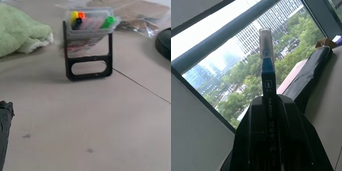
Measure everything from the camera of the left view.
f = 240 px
Compared with the pen holder located at (87,42), is pixel (142,41) farther from the camera? (yes/no)
yes
Give me the range from the camera to pixel (114,99). I need it in cm. Round it.
32
Depth reading at pixel (18,61)? I need it in cm. Round it.
39
Could you estimate how far pixel (27,34) is from the camera? I need it in cm. Round it.
41
